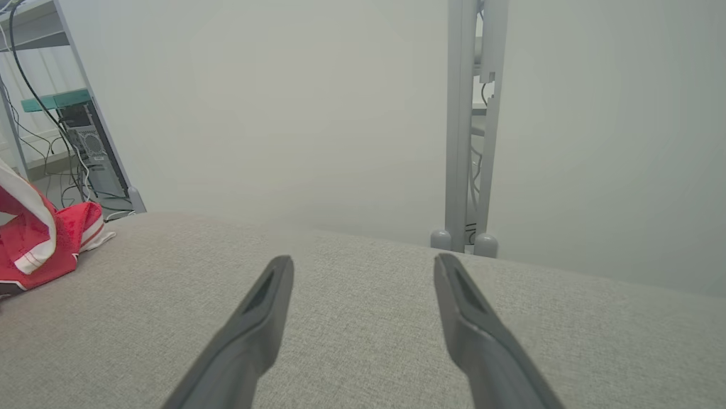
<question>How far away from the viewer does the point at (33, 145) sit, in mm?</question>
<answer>Estimated at 1400 mm.</answer>
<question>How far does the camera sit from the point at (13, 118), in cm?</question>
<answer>Roughly 130.6 cm.</answer>
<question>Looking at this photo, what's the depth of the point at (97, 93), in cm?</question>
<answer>98.5 cm from the camera.</answer>
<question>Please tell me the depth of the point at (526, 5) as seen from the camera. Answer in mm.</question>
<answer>Close to 476 mm.</answer>
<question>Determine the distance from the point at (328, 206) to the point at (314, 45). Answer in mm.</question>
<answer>Around 306 mm, point to point.</answer>
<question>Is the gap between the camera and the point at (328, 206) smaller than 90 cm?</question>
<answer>yes</answer>
